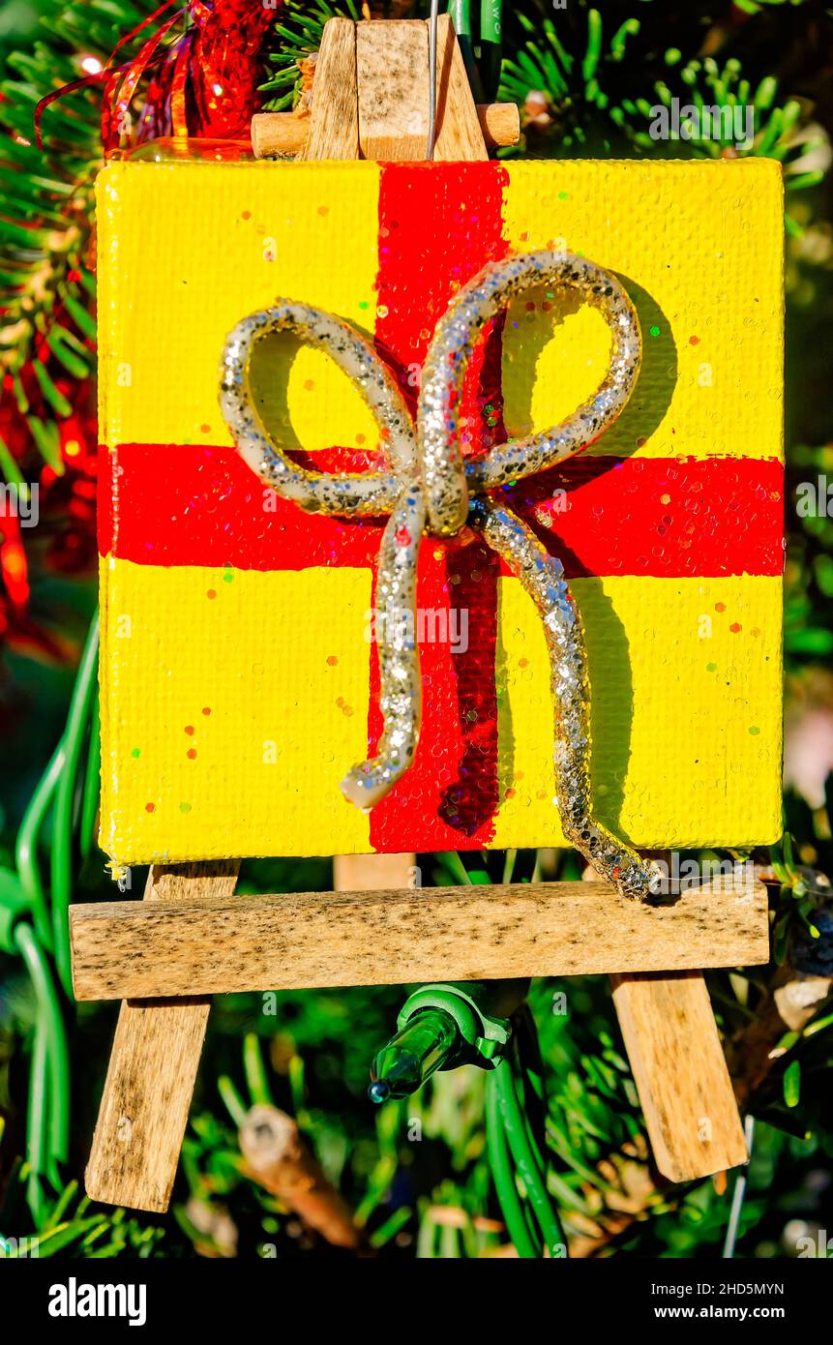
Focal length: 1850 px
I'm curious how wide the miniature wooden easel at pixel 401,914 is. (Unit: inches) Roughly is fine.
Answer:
3 in
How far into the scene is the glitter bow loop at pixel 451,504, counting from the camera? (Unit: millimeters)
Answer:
179 mm
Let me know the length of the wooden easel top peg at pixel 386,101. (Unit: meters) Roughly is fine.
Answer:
0.03 m
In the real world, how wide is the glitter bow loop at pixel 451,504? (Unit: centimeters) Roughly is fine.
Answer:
4 cm
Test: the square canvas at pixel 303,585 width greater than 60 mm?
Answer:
Yes
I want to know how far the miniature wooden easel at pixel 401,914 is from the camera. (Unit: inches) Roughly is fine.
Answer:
8 in
